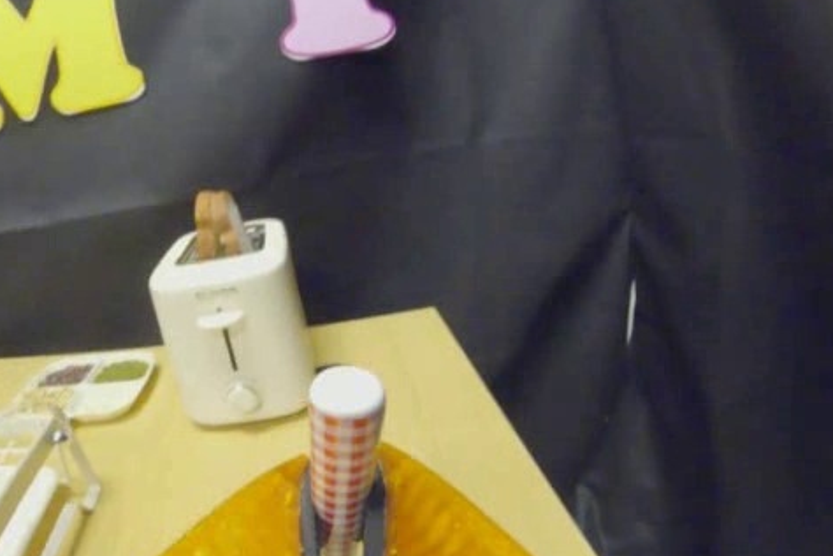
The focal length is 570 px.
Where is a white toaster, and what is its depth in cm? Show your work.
Pixel: (229, 310)
Endpoints: (163, 341), (300, 309)
Size in the image = √((300 - 163)² + (341 - 309)²) = 141 px
Physical size ≈ 12.5 cm
Distance from the camera = focal length × physical size / size in the image = 570 × 12.5 / 141 = 50.5 cm
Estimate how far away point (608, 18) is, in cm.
73.8
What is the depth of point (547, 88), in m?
0.792
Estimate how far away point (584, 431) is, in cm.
91.6
